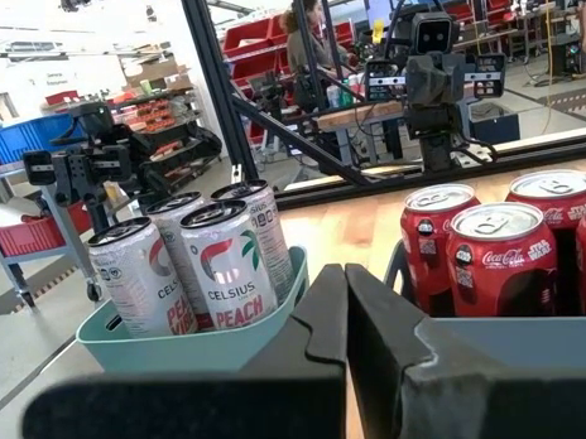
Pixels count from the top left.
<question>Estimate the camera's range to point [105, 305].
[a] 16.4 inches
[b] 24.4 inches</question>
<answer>[a] 16.4 inches</answer>
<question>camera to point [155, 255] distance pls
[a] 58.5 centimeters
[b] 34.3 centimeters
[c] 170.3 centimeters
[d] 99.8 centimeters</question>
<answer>[b] 34.3 centimeters</answer>
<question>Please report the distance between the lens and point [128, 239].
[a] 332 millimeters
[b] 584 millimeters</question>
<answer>[a] 332 millimeters</answer>
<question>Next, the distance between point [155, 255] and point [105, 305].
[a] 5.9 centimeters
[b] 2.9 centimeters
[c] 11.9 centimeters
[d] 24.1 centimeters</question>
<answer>[c] 11.9 centimeters</answer>
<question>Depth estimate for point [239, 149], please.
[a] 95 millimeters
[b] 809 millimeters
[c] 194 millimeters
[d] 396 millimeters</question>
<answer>[b] 809 millimeters</answer>
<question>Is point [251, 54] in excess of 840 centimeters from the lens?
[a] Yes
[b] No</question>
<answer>[b] No</answer>
